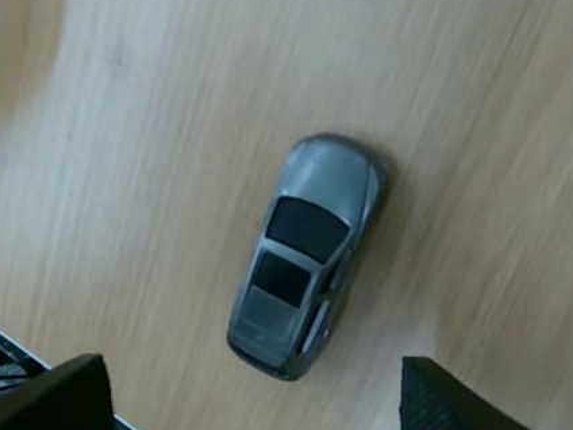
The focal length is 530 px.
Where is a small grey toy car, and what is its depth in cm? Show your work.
Position in the image: (308, 253)
Endpoints: (261, 367), (350, 140)
Size in the image = sqrt((350 - 261)^2 + (367 - 140)^2) = 244 px
Physical size: about 6.6 cm
Depth = focal length * physical size / size in the image = 530 * 6.6 / 244 = 14.3 cm
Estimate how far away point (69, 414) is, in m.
0.10
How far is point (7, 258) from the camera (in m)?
0.21
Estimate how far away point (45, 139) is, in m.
0.19
